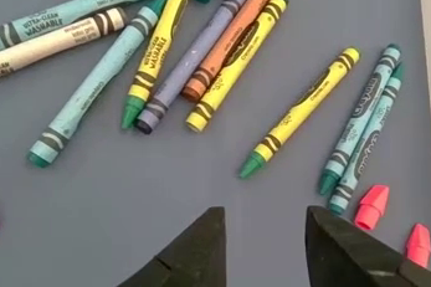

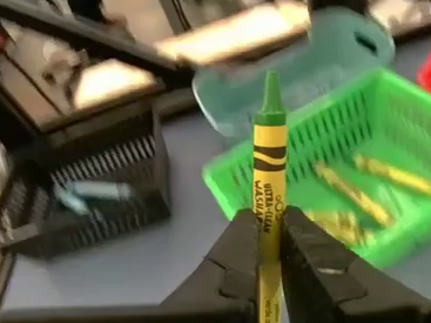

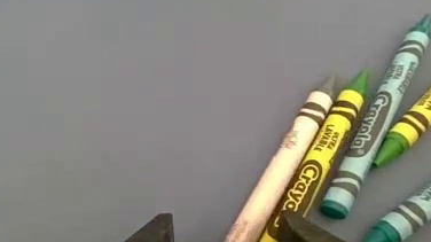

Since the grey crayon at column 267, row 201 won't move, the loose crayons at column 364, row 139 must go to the left in the image to meet it.
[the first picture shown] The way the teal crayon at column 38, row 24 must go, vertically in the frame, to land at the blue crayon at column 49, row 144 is down.
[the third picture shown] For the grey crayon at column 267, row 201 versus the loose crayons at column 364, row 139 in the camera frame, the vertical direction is down.
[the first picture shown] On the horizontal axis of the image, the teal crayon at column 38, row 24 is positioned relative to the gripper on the left.
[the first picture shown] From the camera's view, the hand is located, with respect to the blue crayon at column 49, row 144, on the right.
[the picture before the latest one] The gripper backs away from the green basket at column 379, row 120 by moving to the left.
